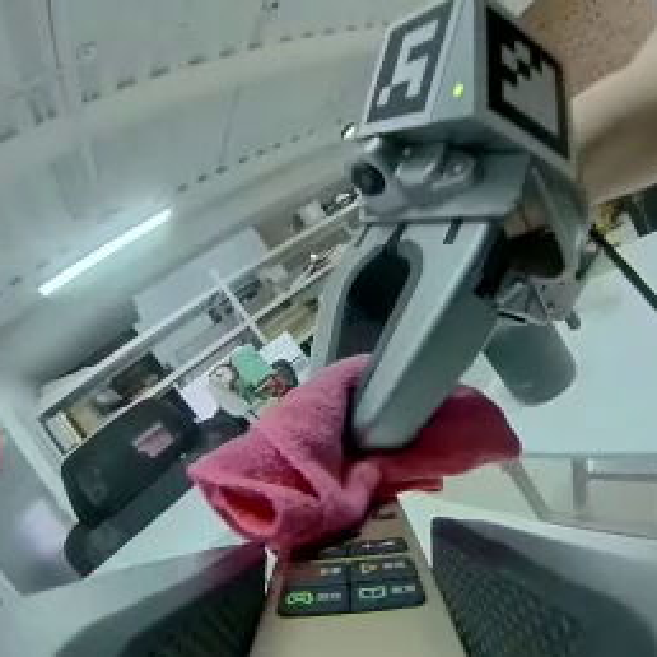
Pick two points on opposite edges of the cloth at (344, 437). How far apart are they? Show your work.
Actual size ≈ 5.0 cm
Endpoints: (318, 375), (373, 504)
Apparent size = √((373 - 318)² + (504 - 375)²) = 140 px
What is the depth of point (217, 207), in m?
3.756
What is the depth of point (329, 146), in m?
4.456
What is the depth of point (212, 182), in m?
3.533
